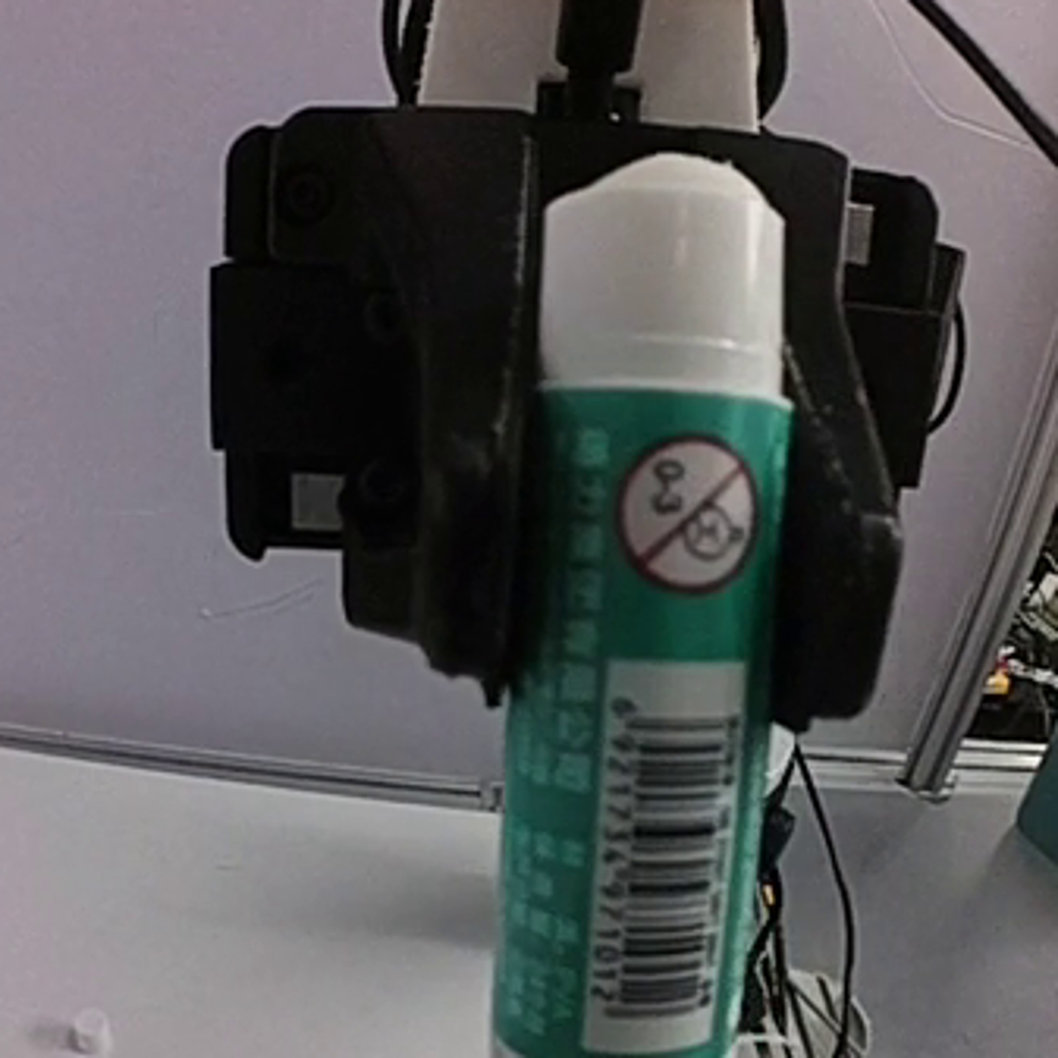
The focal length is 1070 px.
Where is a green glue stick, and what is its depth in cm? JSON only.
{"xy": [663, 415], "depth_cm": 6.8}
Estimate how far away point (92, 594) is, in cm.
76.1
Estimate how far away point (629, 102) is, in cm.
14.3
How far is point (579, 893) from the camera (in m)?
0.07
